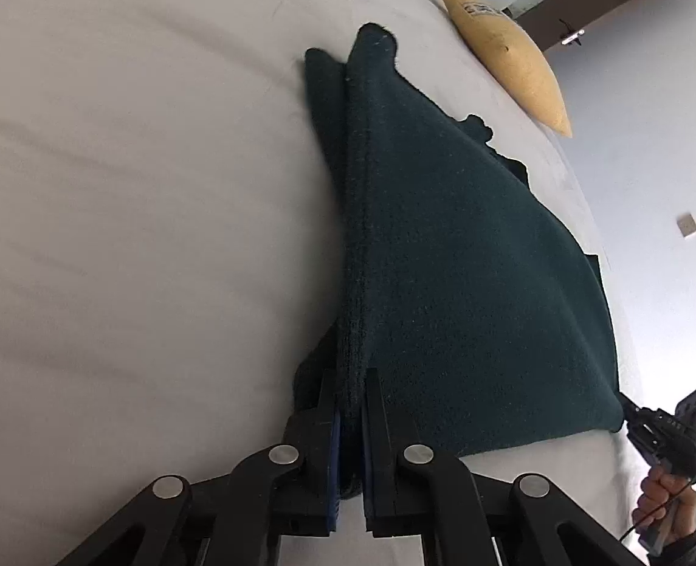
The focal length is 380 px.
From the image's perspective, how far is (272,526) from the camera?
0.196 feet

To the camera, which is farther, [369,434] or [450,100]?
[450,100]

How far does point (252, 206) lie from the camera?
0.14 m

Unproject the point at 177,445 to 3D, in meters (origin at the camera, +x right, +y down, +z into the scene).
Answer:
(-0.046, 0.044, 0.088)

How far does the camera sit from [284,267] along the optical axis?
0.14 metres

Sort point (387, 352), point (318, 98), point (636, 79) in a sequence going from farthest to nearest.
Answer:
point (636, 79) → point (318, 98) → point (387, 352)

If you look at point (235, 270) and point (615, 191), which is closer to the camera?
point (235, 270)

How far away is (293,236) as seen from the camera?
0.15m

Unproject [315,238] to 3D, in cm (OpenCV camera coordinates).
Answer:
(-1.3, -1.9, 15.8)

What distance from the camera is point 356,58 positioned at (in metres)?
0.21

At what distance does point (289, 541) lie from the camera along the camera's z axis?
9.3cm

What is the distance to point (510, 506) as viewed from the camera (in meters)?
0.07

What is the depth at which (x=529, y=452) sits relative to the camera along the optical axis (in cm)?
20.4

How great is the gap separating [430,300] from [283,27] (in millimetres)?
210

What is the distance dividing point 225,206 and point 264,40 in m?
0.14

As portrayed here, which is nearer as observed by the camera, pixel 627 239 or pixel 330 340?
pixel 330 340

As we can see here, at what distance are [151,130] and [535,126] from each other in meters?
1.00

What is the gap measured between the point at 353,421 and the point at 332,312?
51mm

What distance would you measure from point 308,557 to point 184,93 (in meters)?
0.18

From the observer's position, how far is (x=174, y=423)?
90 mm

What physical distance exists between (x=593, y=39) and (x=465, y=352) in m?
2.55

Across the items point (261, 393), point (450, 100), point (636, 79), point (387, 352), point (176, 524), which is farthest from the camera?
point (636, 79)

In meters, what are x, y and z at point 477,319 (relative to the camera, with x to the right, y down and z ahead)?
(0.065, 0.018, 0.183)
